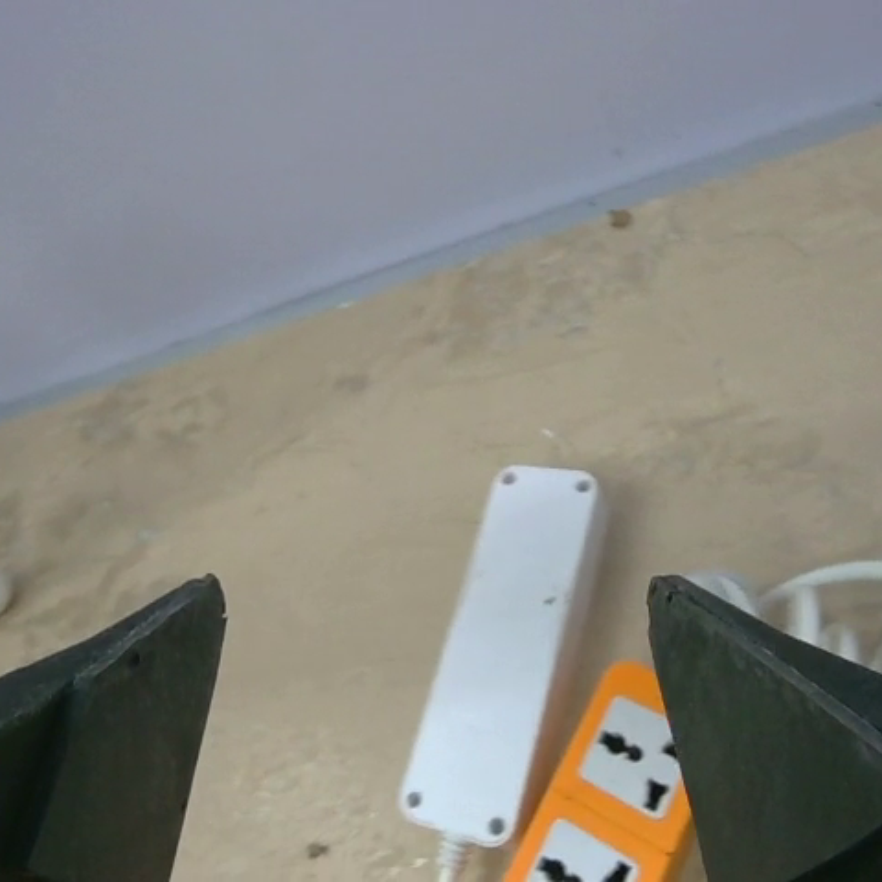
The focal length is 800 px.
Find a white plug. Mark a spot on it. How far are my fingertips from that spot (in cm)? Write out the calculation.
Where the fingertips would meet: at (436, 593), depth ≈ 14.8 cm
White plug: at (498, 684), depth ≈ 32.4 cm
Ahead = object depth - fingertip depth = 32.4 - 14.8 = 17.6 cm
Right of the fingertips ≈ 2.3 cm
Down from the fingertips ≈ 6.8 cm
Distance = √(ahead² + right² + down²) = √(17.6² + 2.3² + 6.8²) = 19.0 cm
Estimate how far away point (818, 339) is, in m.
0.383
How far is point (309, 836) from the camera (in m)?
0.357
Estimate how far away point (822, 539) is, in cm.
33.5
